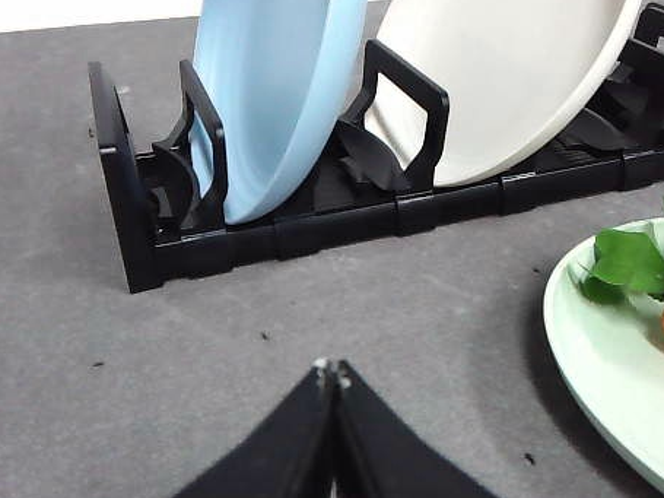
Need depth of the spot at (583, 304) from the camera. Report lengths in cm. Maybe 30 cm.
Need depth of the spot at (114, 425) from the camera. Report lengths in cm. Maybe 26 cm.
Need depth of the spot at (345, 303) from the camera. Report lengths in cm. Maybe 32 cm.
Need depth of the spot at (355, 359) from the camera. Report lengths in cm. Maybe 29 cm.
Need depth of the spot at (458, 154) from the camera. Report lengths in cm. Maybe 37 cm.
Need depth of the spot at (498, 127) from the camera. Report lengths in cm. Maybe 36 cm.
